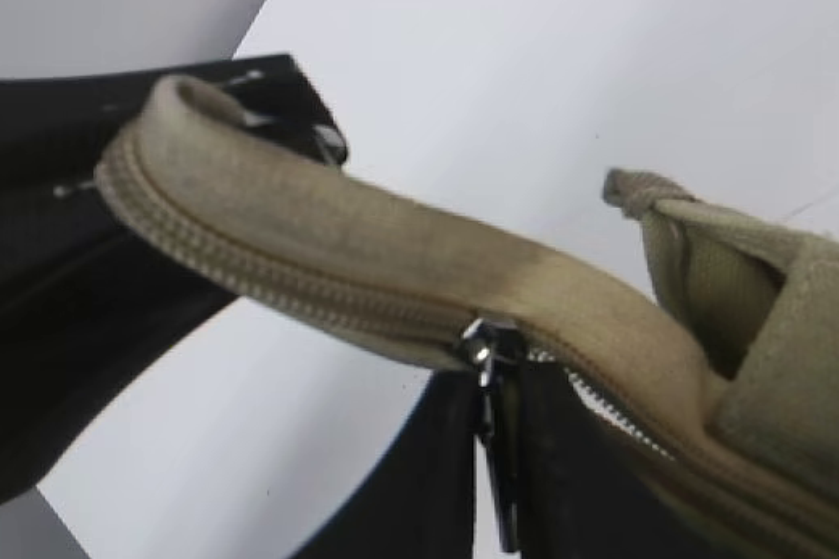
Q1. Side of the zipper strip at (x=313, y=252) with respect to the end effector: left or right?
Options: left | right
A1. left

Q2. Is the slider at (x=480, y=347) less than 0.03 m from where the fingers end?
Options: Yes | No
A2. Yes

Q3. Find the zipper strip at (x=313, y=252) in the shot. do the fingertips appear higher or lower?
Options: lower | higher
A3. lower

